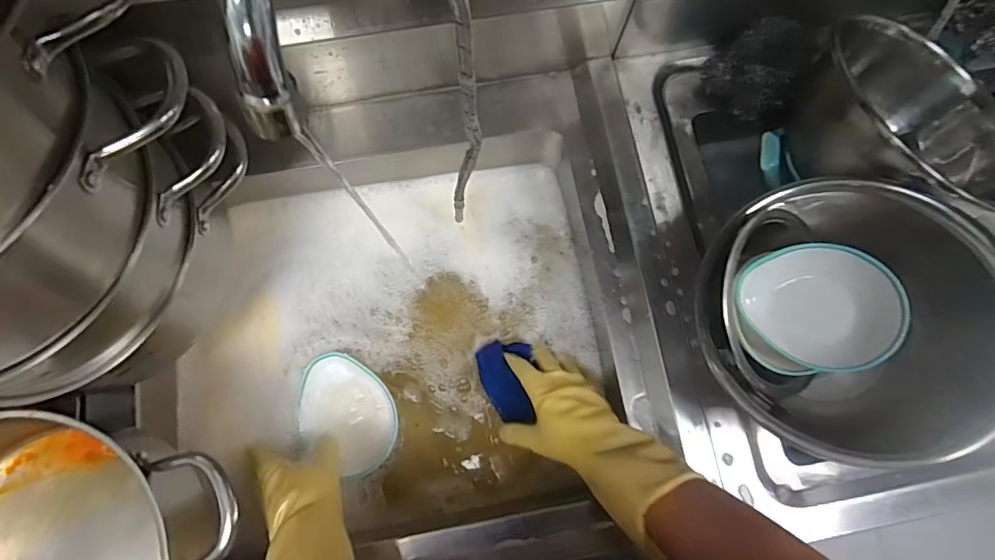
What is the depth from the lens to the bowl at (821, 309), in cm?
50.6
